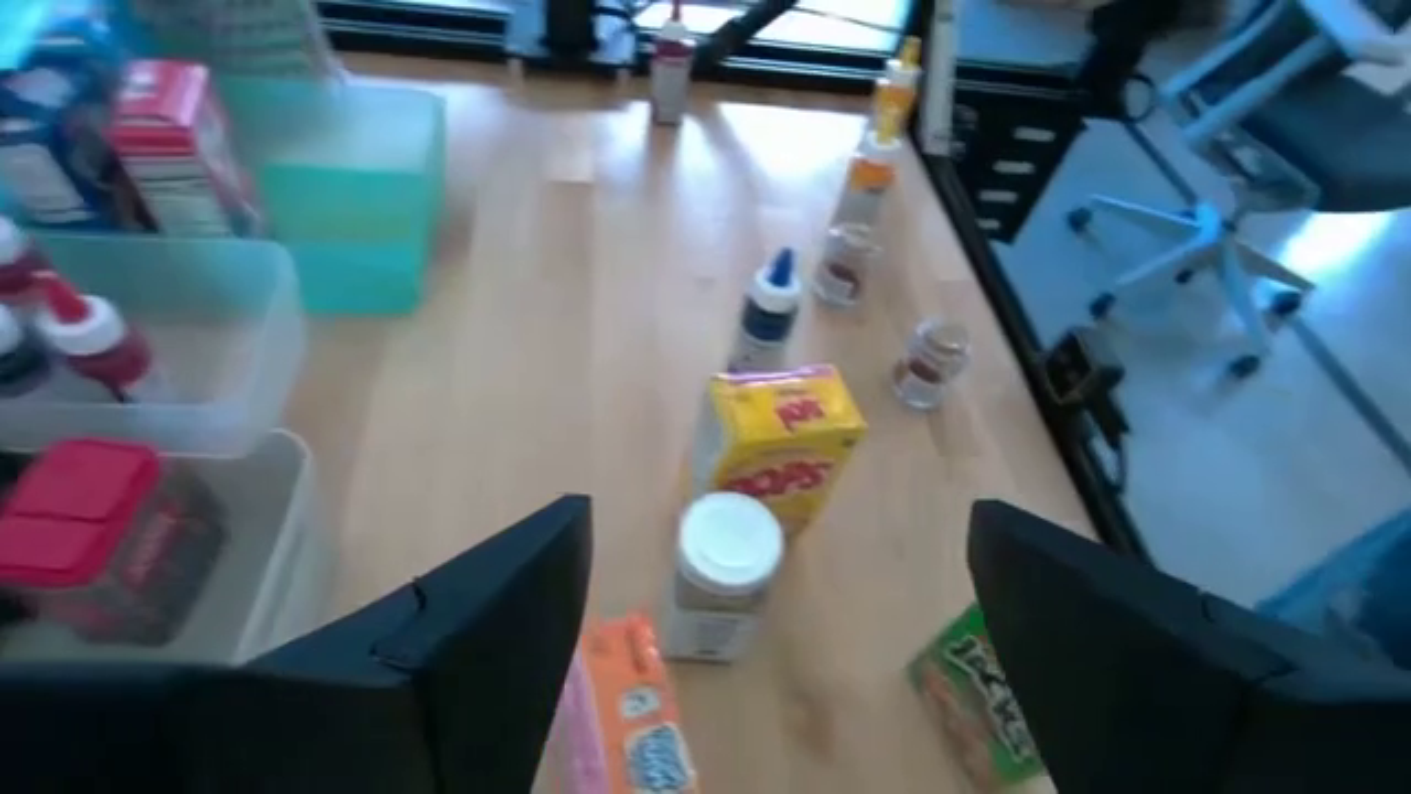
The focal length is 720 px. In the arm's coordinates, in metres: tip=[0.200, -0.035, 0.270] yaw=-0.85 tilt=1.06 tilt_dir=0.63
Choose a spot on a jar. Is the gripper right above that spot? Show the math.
Jar: pixel (733, 532)
Spot straight below the gripper: below the image
Gap right in the image: about 0.027 m
Gap up in the image: about 0.102 m
Image right, in the arm's axes = (cos(yaw), sin(yaw)) = (cos(-0.85), sin(-0.85)) = (0.660, -0.751)
Image up, in the arm's axes = (-sin(yaw), cos(yaw)) = (0.751, 0.660)
Move = gap right * image right + gap up * image up = 0.027 * (0.660, -0.751) + 0.102 * (0.751, 0.660) = (0.094, 0.047) m
New position = tip + move = (0.200, -0.035) + (0.094, 0.047) = (0.294, 0.012) m
Length of the move = sqrt(0.094^2 + 0.047^2) = 0.105 m
Lined up (within 0.02 m)? 0.105 >= 0.02, so no
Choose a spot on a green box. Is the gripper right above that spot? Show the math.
Green box: pixel (957, 676)
Spot straight below the gripper: below the image
Gap right in the image: about 0.149 m
Gap up in the image: about 0.068 m
Image right, in the arm's axes = (cos(yaw), sin(yaw)) = (cos(-0.85), sin(-0.85)) = (0.660, -0.751)
Image up, in the arm's axes = (-sin(yaw), cos(yaw)) = (0.751, 0.660)
Move = gap right * image right + gap up * image up = 0.149 * (0.660, -0.751) + 0.068 * (0.751, 0.660) = (0.149, -0.067) m
New position = tip + move = (0.200, -0.035) + (0.149, -0.067) = (0.349, -0.102) m
Length of the move = sqrt(0.149^2 + (-0.067)^2) = 0.163 m
Lined up (within 0.02 m)? 0.163 >= 0.02, so no
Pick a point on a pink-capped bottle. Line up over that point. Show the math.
Pink-capped bottle: pixel (80, 327)
Spot straight below the gripper: below the image
Gap right in the image: about -0.286 m
Gap up in the image: about 0.188 m
Image right, in the arm's axes = (cos(yaw), sin(yaw)) = (cos(-0.85), sin(-0.85)) = (0.660, -0.751)
Image up, in the arm's axes = (-sin(yaw), cos(yaw)) = (0.751, 0.660)
Move = gap right * image right + gap up * image up = -0.286 * (0.660, -0.751) + 0.188 * (0.751, 0.660) = (-0.048, 0.339) m
New position = tip + move = (0.200, -0.035) + (-0.048, 0.339) = (0.152, 0.304) m
Length of the move = sqrt((-0.048)^2 + 0.339^2) = 0.342 m
Lined up before moving (within 0.02 m)? 0.342 >= 0.02, so no
